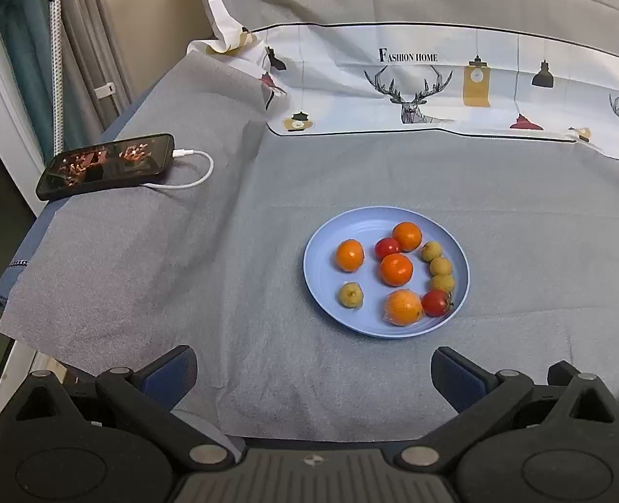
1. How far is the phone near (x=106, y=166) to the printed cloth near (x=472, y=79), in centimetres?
69.8 cm.
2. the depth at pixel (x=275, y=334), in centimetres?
37.8 cm.
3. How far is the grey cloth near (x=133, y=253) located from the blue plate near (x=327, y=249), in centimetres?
23.3 cm.
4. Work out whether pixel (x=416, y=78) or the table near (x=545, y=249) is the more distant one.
Pixel (x=416, y=78).
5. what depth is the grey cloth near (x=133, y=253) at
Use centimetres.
29.0 cm.
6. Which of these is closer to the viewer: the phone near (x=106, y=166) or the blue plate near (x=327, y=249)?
The phone.
